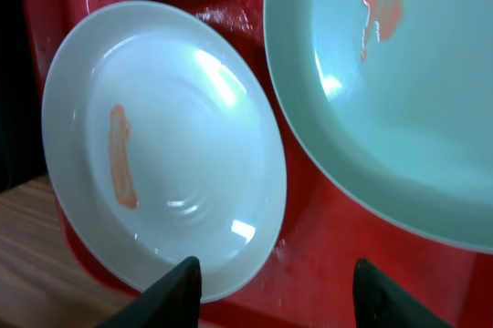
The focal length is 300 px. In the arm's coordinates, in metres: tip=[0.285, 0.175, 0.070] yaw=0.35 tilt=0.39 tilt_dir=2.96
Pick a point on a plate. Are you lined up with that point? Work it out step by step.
Plate: at (164, 148)
Spot straight below the gripper: (323, 194)
Gap right in the picture ≈ -0.107 m
Gap up in the picture ≈ 0.019 m
Picture right, in the arm's axes = (cos(yaw), sin(yaw)) = (cos(0.35), sin(0.35)) = (0.939, 0.343)
Picture up, in the arm's axes = (-sin(yaw), cos(yaw)) = (-0.343, 0.939)
Move = gap right × picture right + gap up × picture up = -0.107 × (0.939, 0.343) + 0.019 × (-0.343, 0.939) = (-0.107, -0.019) m
New position = tip + move = (0.285, 0.175) + (-0.107, -0.019) = (0.178, 0.156) m
Distance to move = √((-0.107)² + (-0.019)²) = 0.109 m
Lined up (within 0.02 m)? 0.109 ≥ 0.02, so no
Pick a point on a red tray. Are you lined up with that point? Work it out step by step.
Red tray: at (465, 282)
Spot straight below the gripper: (323, 194)
Gap right in the picture ≈ 0.075 m
Gap up in the picture ≈ -0.039 m
Picture right, in the arm's axes = (cos(yaw), sin(yaw)) = (cos(0.35), sin(0.35)) = (0.939, 0.343)
Picture up, in the arm's axes = (-sin(yaw), cos(yaw)) = (-0.343, 0.939)
Move = gap right × picture right + gap up × picture up = 0.075 × (0.939, 0.343) + (-0.039) × (-0.343, 0.939) = (0.084, -0.011) m
New position = tip + move = (0.285, 0.175) + (0.084, -0.011) = (0.369, 0.164) m
Distance to move = √(0.084² + (-0.011)²) = 0.085 m
Lined up (within 0.02 m)? 0.085 ≥ 0.02, so no
